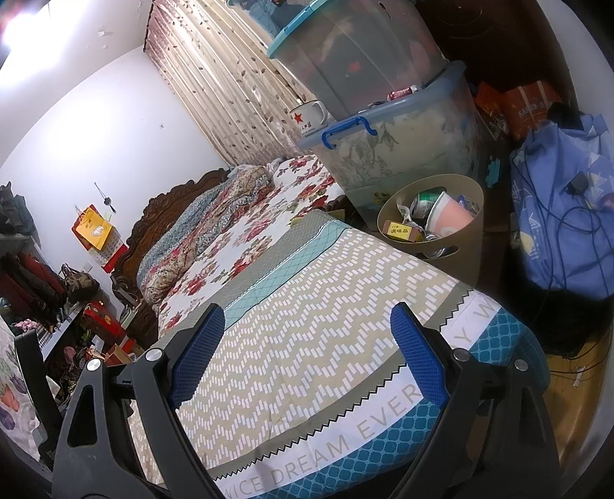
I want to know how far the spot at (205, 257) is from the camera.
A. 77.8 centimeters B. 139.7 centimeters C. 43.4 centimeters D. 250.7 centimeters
B
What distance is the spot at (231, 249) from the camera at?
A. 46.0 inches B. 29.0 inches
A
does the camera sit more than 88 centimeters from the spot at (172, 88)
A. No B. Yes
B
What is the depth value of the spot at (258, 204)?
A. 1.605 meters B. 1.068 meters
A
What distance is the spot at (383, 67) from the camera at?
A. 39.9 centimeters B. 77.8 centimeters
A
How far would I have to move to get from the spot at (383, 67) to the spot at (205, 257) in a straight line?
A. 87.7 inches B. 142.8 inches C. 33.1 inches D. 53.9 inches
D
